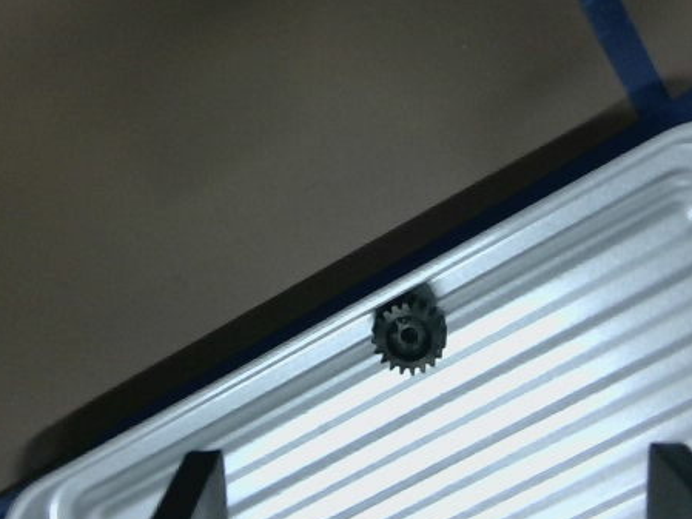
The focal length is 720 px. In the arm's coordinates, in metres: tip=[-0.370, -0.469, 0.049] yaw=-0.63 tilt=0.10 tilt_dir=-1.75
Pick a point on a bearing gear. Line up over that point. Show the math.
Bearing gear: at (409, 330)
Spot straight below the gripper: (413, 374)
Error right in the image ≈ -0.001 m
Error up in the image ≈ 0.012 m
Image right, in the arm's axes = (cos(yaw), sin(yaw)) = (cos(-0.63), sin(-0.63)) = (0.808, -0.589)
Image up, in the arm's axes = (-sin(yaw), cos(yaw)) = (0.589, 0.808)
Move = error right · image right + error up · image up = -0.001 · (0.808, -0.589) + 0.012 · (0.589, 0.808) = (0.006, 0.010) m
New position = tip + move = (-0.370, -0.469) + (0.006, 0.010) = (-0.364, -0.459) m
Distance to move = √(0.006² + 0.010²) = 0.012 m
Lined up already (within 0.02 m)? 0.012 < 0.02, so yes
